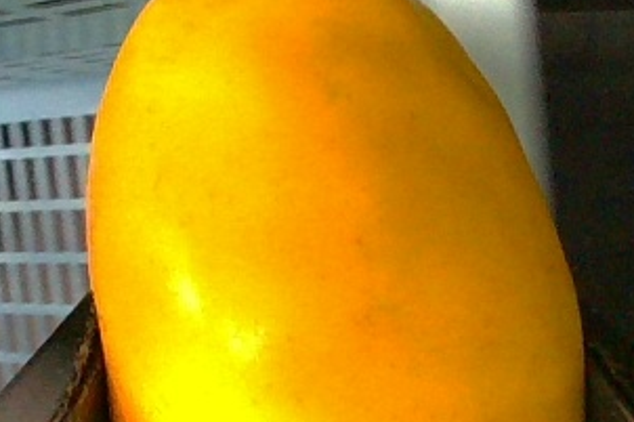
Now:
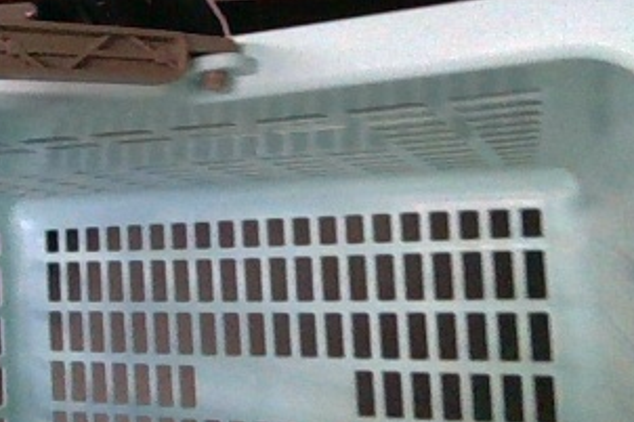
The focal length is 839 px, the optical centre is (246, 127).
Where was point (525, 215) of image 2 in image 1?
hidden
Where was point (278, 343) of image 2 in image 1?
hidden
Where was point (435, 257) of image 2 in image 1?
hidden
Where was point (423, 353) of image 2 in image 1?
hidden
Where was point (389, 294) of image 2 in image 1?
hidden
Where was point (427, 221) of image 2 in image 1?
hidden
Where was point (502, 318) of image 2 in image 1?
hidden
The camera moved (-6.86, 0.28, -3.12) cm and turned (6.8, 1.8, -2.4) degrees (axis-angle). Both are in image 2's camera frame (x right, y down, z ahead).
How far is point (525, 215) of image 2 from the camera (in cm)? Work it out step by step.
Same point in image 1: hidden, so can't triangulate
Estimated depth ~ 37.4 cm
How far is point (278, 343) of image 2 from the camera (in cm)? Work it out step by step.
Same point in image 1: hidden, so can't triangulate
Estimated depth ~ 42.5 cm
